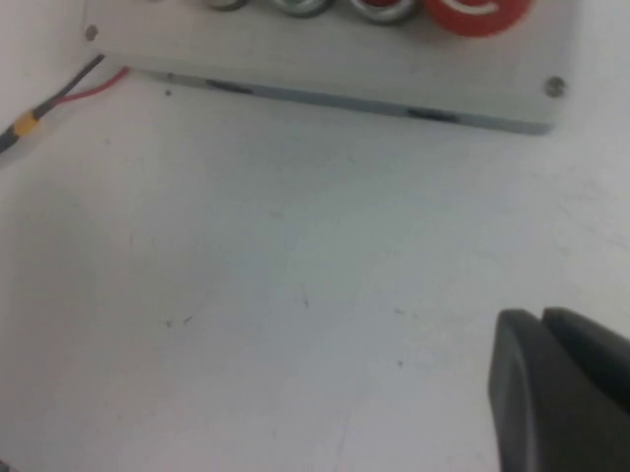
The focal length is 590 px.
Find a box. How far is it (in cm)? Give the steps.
Pixel: (325, 60)
Edge pixels: (132, 66), (570, 66)
Apparent span = 570 − 132 = 438 px
Real span ≈ 18.6 cm
Distance from the camera = focal length × real span ÷ apparent span = 590 × 18.6 ÷ 438 = 25.1 cm
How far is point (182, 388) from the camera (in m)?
0.328
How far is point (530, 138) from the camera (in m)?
0.275
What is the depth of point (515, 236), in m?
0.277
